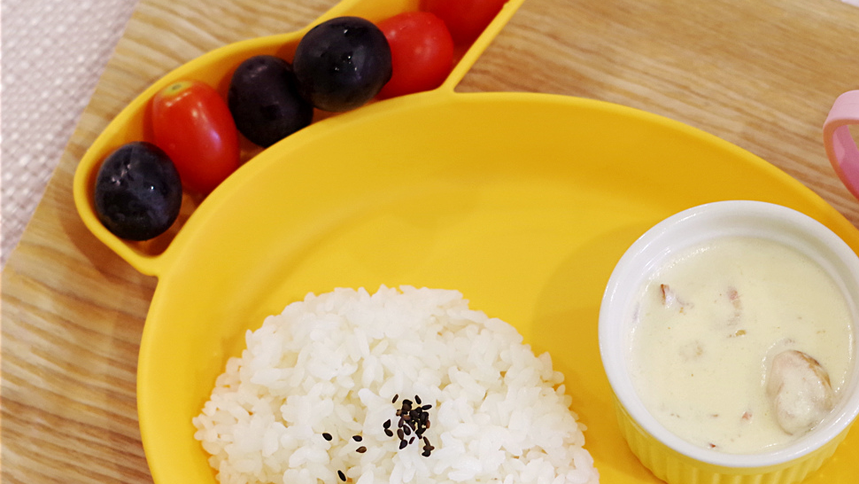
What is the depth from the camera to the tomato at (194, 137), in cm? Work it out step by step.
Opposite edges: (165, 87), (226, 178)
Real size across the view: about 3.1 cm
Apparent size = sqrt((226 - 165)^2 + (178 - 87)^2) = 110 px
Focal length: about 2770 px
Depth = focal length * real size / apparent size = 2770 * 3.1 / 110 = 78.1 cm
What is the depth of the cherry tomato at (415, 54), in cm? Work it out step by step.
Opposite edges: (415, 11), (415, 93)
Real size across the view: about 2.4 cm
Apparent size = 93 - 11 = 82 px
Depth = focal length * real size / apparent size = 2770 * 2.4 / 82 = 81.1 cm
